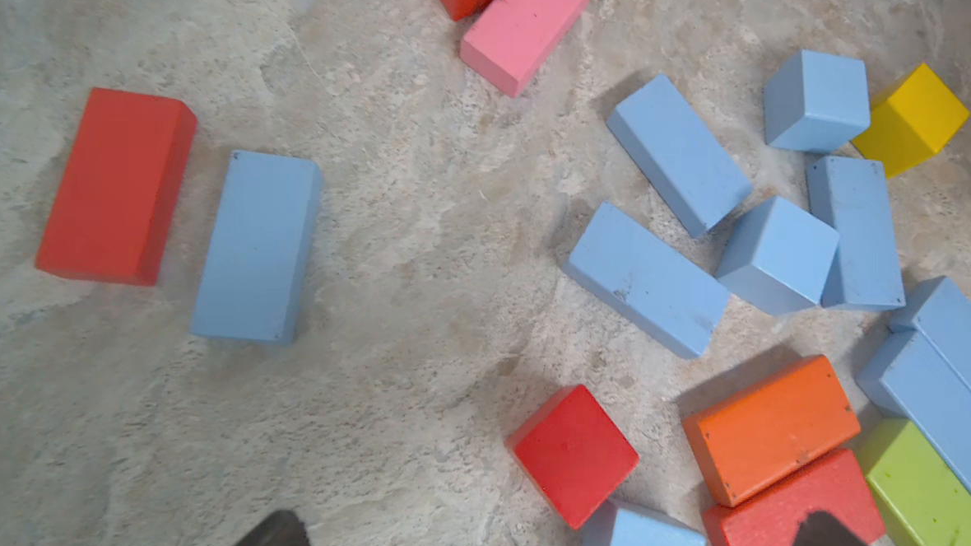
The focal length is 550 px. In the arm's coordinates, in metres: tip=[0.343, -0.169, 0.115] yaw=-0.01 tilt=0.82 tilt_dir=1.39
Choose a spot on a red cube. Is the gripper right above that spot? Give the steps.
Red cube: pixel (573, 449)
Where the gripper would land: (500, 475)
Gap right in the picture: about 0.019 m
Gap up in the picture: about 0.008 m
Picture right, in the arm's axes = (cos(yaw), sin(yaw)) = (cos(-0.01), sin(-0.01)) = (1.000, -0.010)
Picture up, in the arm's axes = (-sin(yaw), cos(yaw)) = (0.010, 1.000)
Move = gap right * picture right + gap up * picture up = 0.019 * (1.000, -0.010) + 0.008 * (0.010, 1.000) = (0.019, 0.008) m
Target = tip + move = (0.343, -0.169) + (0.019, 0.008) = (0.362, -0.161) m
Distance to move = sqrt(0.019^2 + 0.008^2) = 0.021 m
Lined up (within 0.02 m)? 0.021 >= 0.02, so no
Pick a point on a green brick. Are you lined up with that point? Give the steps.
Green brick: pixel (946, 534)
Where the gripper would land: (500, 475)
Gap right in the picture: about 0.157 m
Gap up in the picture: about -0.019 m
Picture right, in the arm's axes = (cos(yaw), sin(yaw)) = (cos(-0.01), sin(-0.01)) = (1.000, -0.010)
Picture up, in the arm's axes = (-sin(yaw), cos(yaw)) = (0.010, 1.000)
Move = gap right * picture right + gap up * picture up = 0.157 * (1.000, -0.010) + (-0.019) * (0.010, 1.000) = (0.157, -0.021) m
Target = tip + move = (0.343, -0.169) + (0.157, -0.021) = (0.500, -0.190) m
Distance to move = sqrt(0.157^2 + (-0.021)^2) = 0.158 m
Lined up (within 0.02 m)? 0.158 >= 0.02, so no
